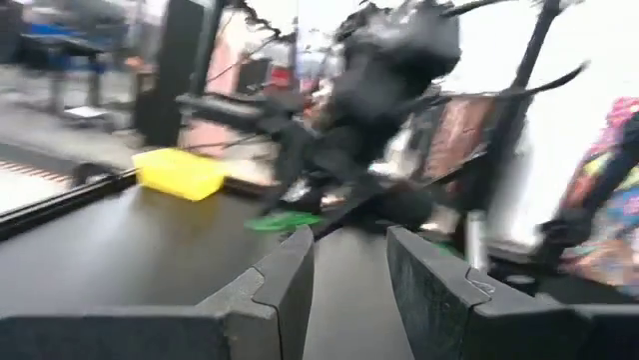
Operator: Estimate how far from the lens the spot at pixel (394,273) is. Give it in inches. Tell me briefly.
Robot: Close to 3.8 in.
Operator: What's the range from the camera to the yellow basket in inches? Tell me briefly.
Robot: 24.5 in.
